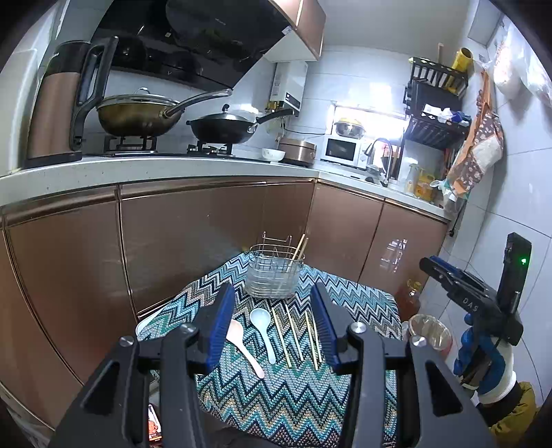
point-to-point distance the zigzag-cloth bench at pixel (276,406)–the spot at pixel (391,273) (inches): 46.2
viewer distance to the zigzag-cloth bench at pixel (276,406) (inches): 10.6
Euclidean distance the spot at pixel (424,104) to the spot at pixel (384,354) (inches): 59.0
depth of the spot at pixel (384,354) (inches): 2.4
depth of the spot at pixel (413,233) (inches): 41.8
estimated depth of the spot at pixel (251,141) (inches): 58.7
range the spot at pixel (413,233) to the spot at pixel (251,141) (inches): 50.9
